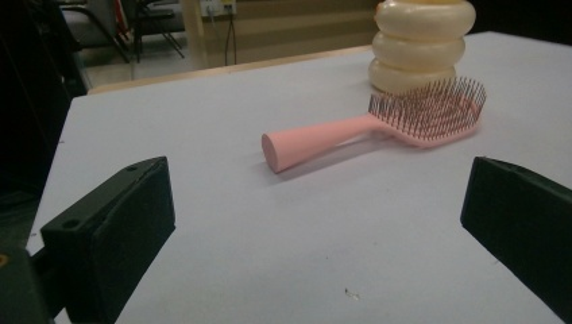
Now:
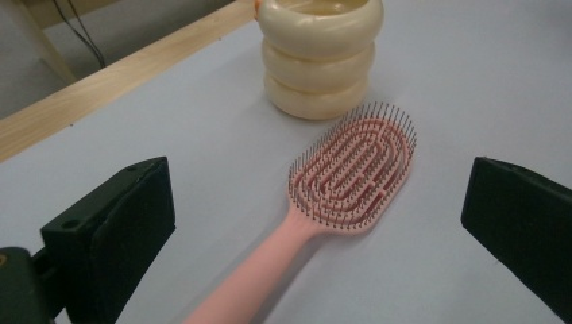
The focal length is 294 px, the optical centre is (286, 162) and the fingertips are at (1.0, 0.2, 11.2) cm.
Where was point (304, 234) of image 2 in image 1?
[370, 123]
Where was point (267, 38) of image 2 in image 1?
[381, 28]
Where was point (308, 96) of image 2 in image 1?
[401, 73]
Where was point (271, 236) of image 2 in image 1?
[345, 119]
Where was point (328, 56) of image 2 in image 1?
[423, 35]
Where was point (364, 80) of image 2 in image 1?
[451, 71]
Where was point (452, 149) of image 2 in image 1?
[520, 124]
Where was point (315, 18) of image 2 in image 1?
[419, 7]
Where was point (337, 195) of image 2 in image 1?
[406, 122]
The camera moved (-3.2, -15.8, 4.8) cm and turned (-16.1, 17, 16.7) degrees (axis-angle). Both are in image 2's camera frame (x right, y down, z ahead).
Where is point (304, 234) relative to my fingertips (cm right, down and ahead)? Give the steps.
Match in image 1: (370, 123)
Lens distortion: small
Without the rotation = (370, 123) rotated by (16.1, -17, -16.7) degrees = (257, 25)
Parallax in y = 25 - 234 = -209 px
Pixels from centre = 25 - 162 = -137 px
Depth = (focal length · move down - pixels from centre · move ahead) / parallax = (294 · (-15.8) - (-137) · 4.8) / (-209) = (-4645.2 - (-657.6)) / (-209) = -3987.6 / (-209) = 19.1 cm
Right of the camera = (x - centre x) · depth / focal length = (304 - 286) · 19.1 / 294 = 1.2 cm
Down from the camera = (y - centre y) · depth / focal length = (234 - 162) · 19.1 / 294 = 4.7 cm
Offset = (right, down, depth) - fingertips = (1.2, 4.7, 19.1) - (1.0, 0.2, 11.2) = (0.2, 4.5, 7.9) cm
Between the fingers? no
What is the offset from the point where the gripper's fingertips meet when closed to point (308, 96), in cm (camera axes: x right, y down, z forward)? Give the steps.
Match in image 1: (401, 73)
Lens distortion: small
Without the rotation = (401, 73) rotated by (16.1, -17, -16.7) degrees = (274, -40)
Parallax in y = -40 - 96 = -136 px
Pixels from centre = -40 - 162 = -202 px
Depth = (focal length · move down - pixels from centre · move ahead) / parallax = (294 · (-15.8) - (-202) · 4.8) / (-136) = (-4645.2 - (-969.6)) / (-136) = -3675.6 / (-136) = 27.0 cm
Right of the camera = (x - centre x) · depth / focal length = (308 - 286) · 27.0 / 294 = 2.0 cm
Down from the camera = (y - centre y) · depth / focal length = (96 - 162) · 27.0 / 294 = -6.1 cm
Offset = (right, down, depth) - fingertips = (2.0, -6.1, 27.0) - (1.0, 0.2, 11.2) = (1.0, -6.3, 15.8) cm
Between the fingers? no
